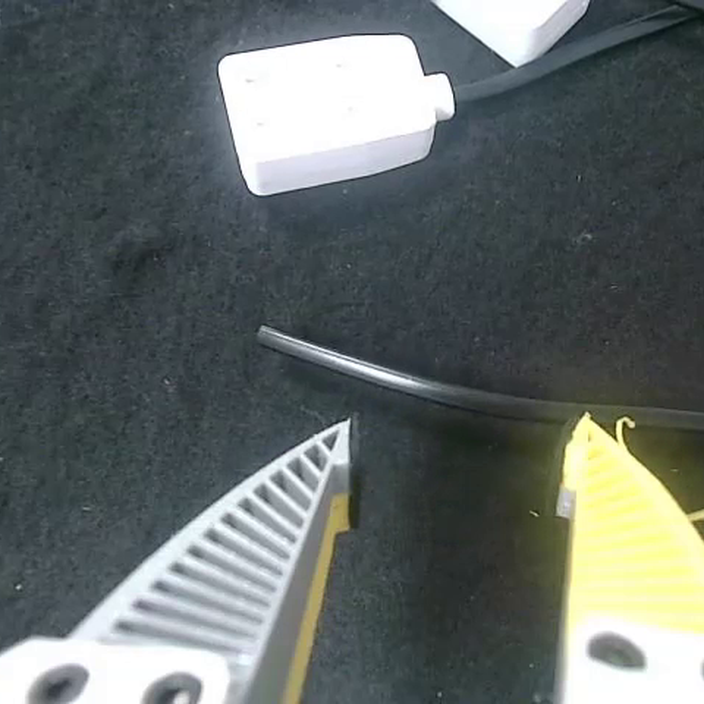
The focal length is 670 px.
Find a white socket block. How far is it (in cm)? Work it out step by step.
Location: (342, 109)
Endpoints: (231, 128), (450, 88)
Span in pixels = sqrt((450 - 231)^2 + (128 - 88)^2) = 223 px
Actual span ≈ 5.5 cm
Depth = focal length * actual span / span in pixels = 670 * 5.5 / 223 = 16.5 cm
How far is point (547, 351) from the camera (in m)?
0.16
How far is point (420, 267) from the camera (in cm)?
16.8
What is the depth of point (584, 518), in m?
0.11
